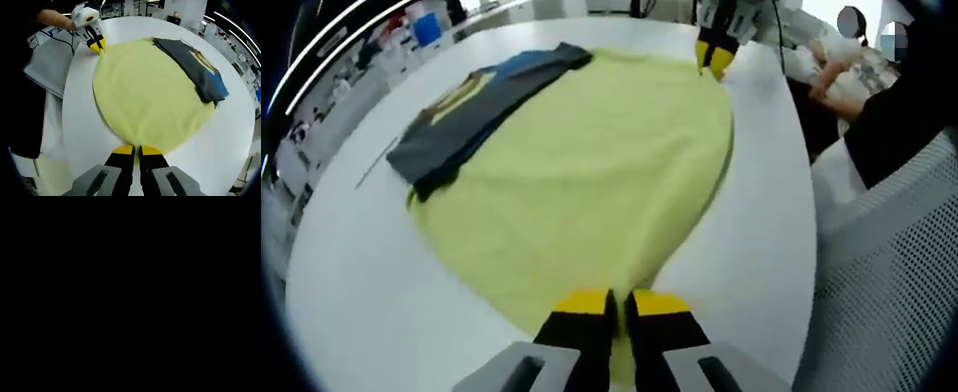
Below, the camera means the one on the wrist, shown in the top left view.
**Question:** How much distance lies between the dark garment at column 196, row 67 and the yellow-green cloth at column 146, row 94, point to point? [cm] Digits only.
**Answer:** 20.0

**Question:** How much distance lies between the point at column 174, row 145 and the point at column 175, row 79, point to point? [cm] Digits only.
**Answer:** 13.9

**Question:** How much distance lies between the point at column 153, row 68 and the point at column 91, row 66, point to point? [cm] Digits only.
**Answer:** 16.1

**Question:** How much distance lies between the point at column 186, row 139 and the point at column 151, row 76, point to point? [cm] Digits only.
**Answer:** 14.2

**Question:** i need the depth for the dark garment at column 196, row 67
[cm] Digits only.
**Answer:** 20.2

**Question:** The point at column 175, row 79: how much farther than the point at column 186, row 139? [cm] Digits only.
**Answer:** 5.8

**Question:** Please tell me the depth of the yellow-green cloth at column 146, row 94 as seen from the camera. [cm] Digits only.
**Answer:** 15.6

**Question:** Along the viewing direction, how far away is the point at column 91, row 66? [cm] Digits only.
**Answer:** 19.8

